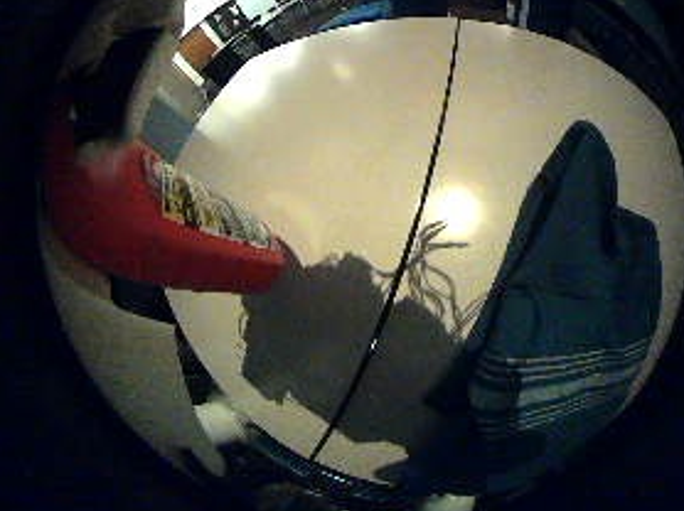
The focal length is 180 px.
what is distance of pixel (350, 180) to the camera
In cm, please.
18.5 cm.

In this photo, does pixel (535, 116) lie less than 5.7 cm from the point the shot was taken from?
No.

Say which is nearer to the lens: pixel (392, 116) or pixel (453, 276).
Pixel (453, 276).

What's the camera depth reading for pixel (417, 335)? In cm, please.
15.1 cm.

